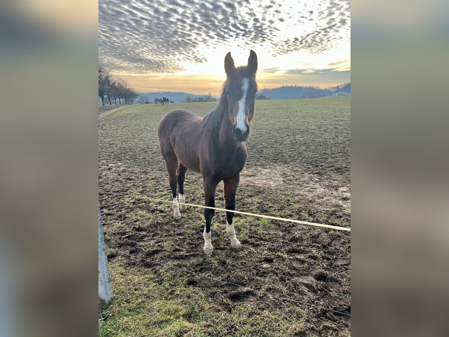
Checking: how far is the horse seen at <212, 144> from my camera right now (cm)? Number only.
250
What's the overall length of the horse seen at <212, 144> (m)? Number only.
1.70
